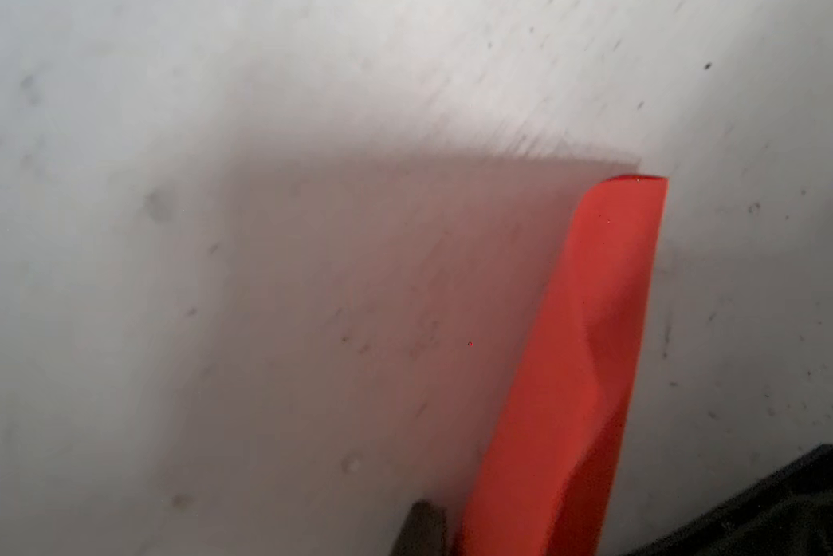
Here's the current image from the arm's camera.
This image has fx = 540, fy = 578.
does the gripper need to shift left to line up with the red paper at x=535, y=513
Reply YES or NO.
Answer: NO.
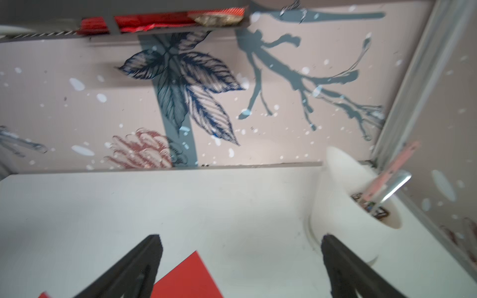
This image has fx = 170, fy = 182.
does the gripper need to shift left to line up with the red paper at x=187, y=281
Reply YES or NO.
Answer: YES.
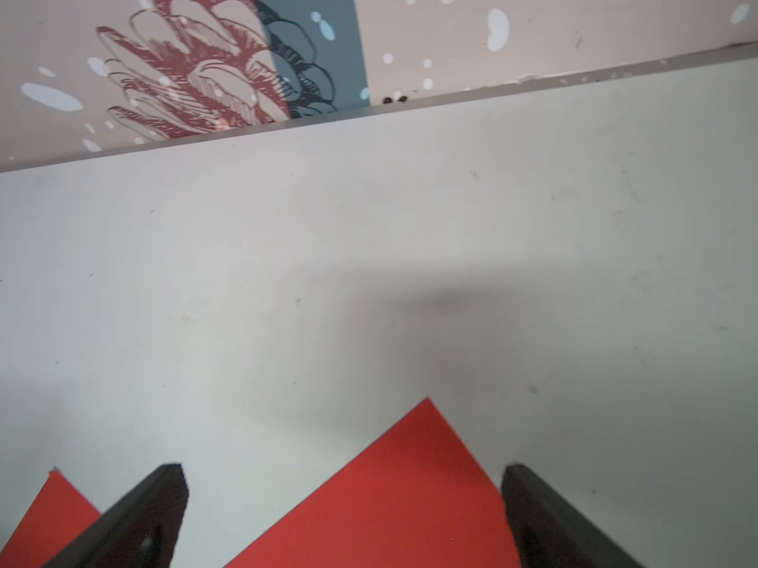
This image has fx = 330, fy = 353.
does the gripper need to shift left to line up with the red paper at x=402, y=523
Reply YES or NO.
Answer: NO.
